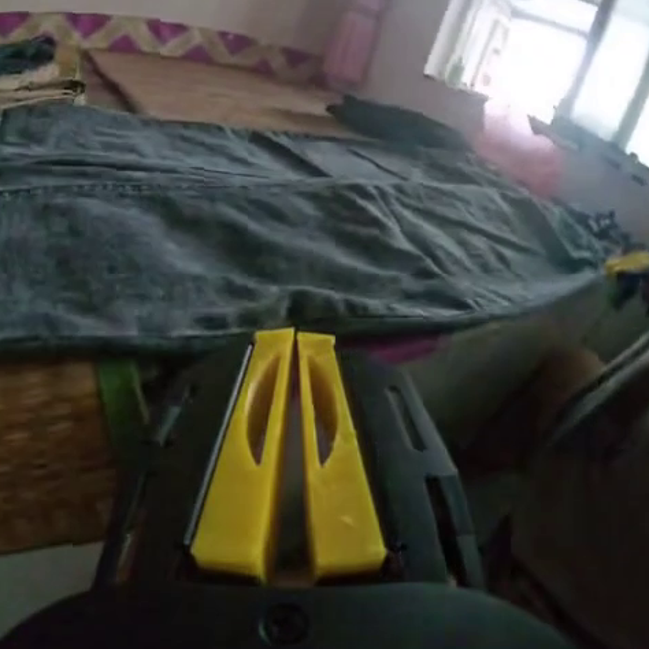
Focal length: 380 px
Find the distance between pixel 166,60 and the camera. (in meters) Digits only.
1.45

Compare the depth of pixel 541,151 and the jeans at 184,251. Which is farther?
pixel 541,151

If you stretched a string from the jeans at 184,251 straight to pixel 166,60, how long would it be (meters)? Digits only.
1.80

What's the distance to pixel 326,204 from the camera position (meters)? Digits only.
0.38

What distance separates pixel 358,69 from the camera (meters)? Digits only.
2.07

